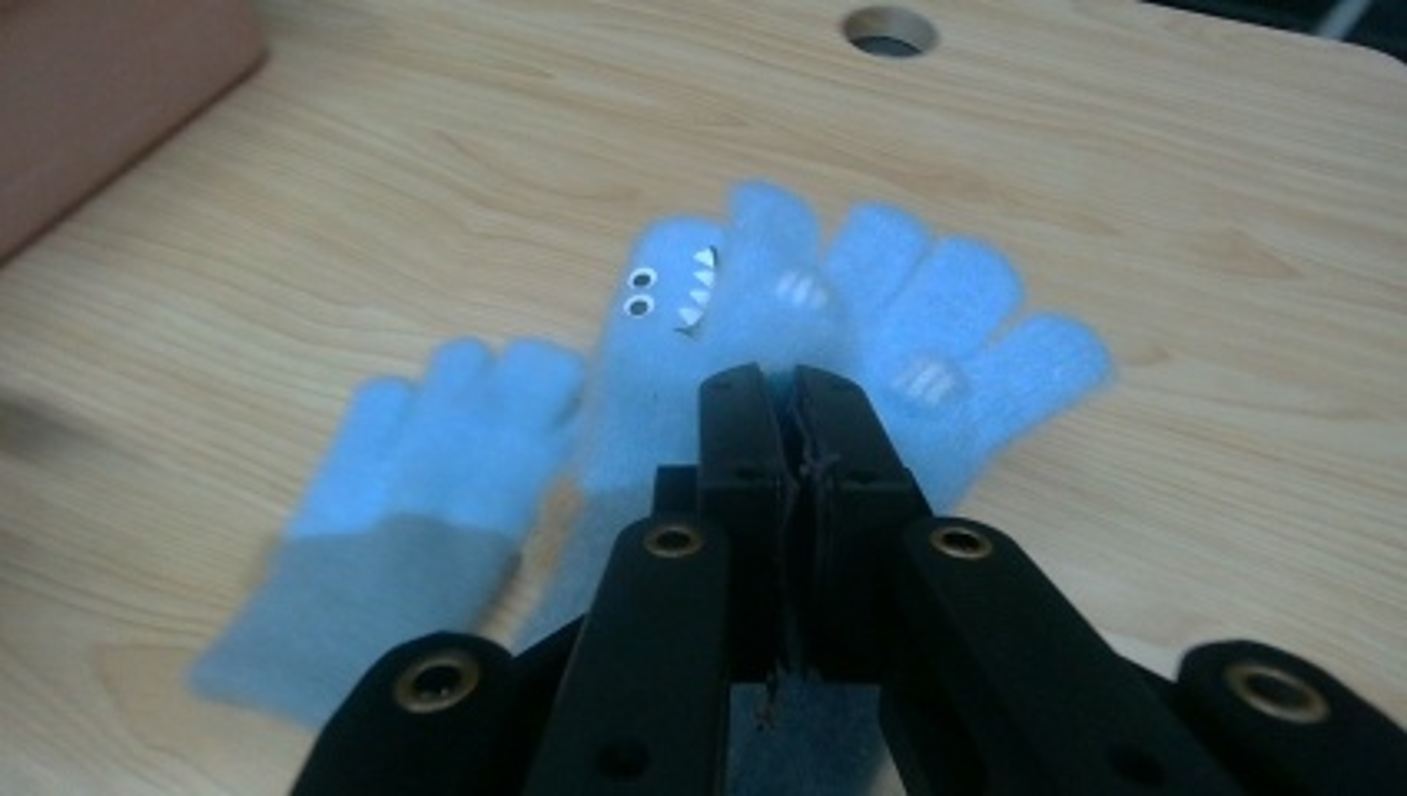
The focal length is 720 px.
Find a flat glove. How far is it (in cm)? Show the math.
Location: (413, 499)
Edge pixels: (292, 717), (516, 341)
Size in pixels = sqrt((516 - 292)^2 + (717 - 341)^2) = 438 px
Real size ≈ 12.7 cm
Distance from the camera = focal length * real size / size in pixels = 720 * 12.7 / 438 = 20.9 cm
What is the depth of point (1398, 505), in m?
0.226
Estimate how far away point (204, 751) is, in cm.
18.3
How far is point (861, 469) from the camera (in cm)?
7.9
